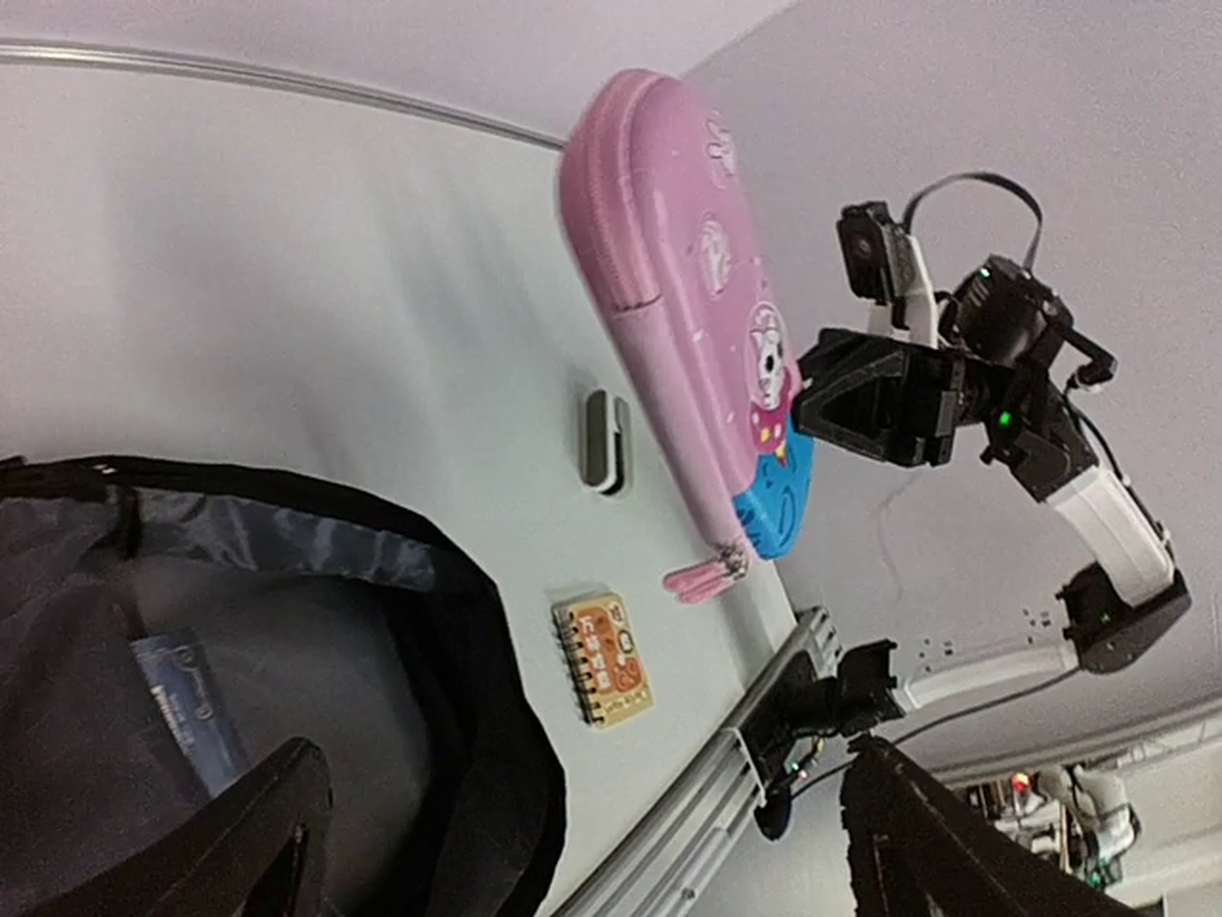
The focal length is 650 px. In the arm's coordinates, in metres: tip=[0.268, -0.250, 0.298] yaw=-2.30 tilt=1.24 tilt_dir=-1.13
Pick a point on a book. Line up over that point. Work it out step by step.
Book: at (596, 631)
Going straight down, the gripper lands at: (212, 773)
Offset right in the image ≈ 0.304 m
Offset up in the image ≈ 0.162 m
Image right, in the arm's axes = (cos(yaw), sin(yaw)) = (cos(-2.30), sin(-2.30)) = (-0.666, -0.746)
Image up, in the arm's axes = (-sin(yaw), cos(yaw)) = (0.746, -0.666)
Move = offset right × image right + offset up × image up = 0.304 × (-0.666, -0.746) + 0.162 × (0.746, -0.666) = (-0.082, -0.335) m
Goal = tip + move = (0.268, -0.250) + (-0.082, -0.335) = (0.186, -0.585) m
Distance to move = √((-0.082)² + (-0.335)²) = 0.345 m
Already lined up (within 0.02 m)? 0.345 ≥ 0.02, so no
